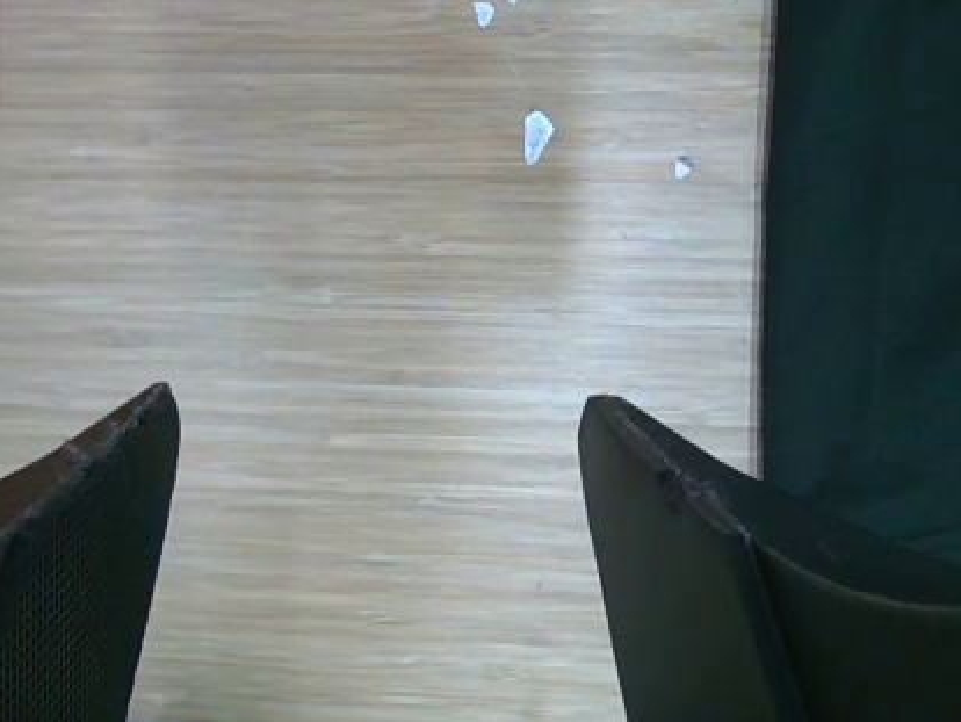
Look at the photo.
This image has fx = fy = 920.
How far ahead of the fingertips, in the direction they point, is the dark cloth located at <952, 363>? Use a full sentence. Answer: Moving straight along its axis, the tool tip reaches the level of the dark cloth located at <952, 363> after 8.6 cm.
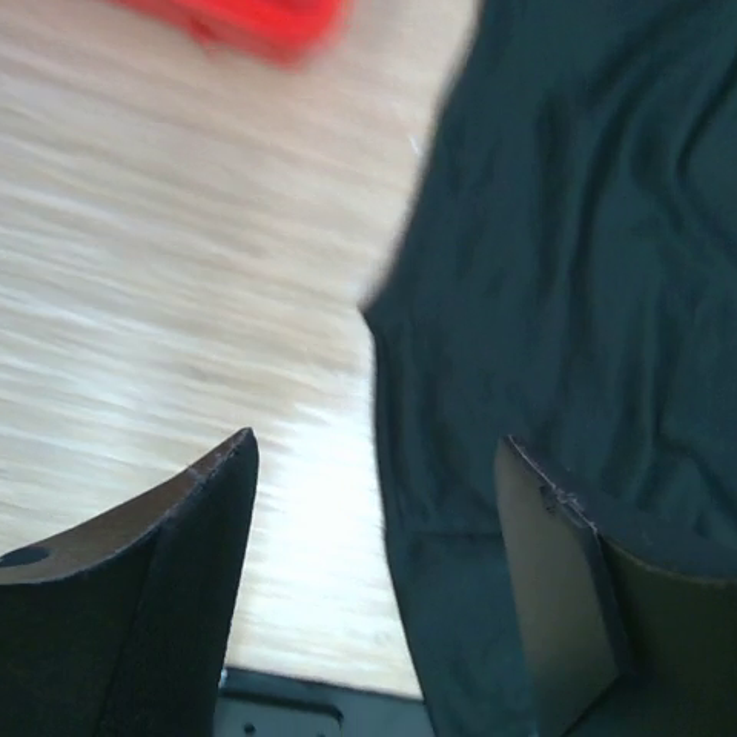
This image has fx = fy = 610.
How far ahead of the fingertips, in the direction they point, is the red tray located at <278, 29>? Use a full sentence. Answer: Moving straight along its axis, the tool tip reaches the level of the red tray located at <278, 29> after 16.1 cm.
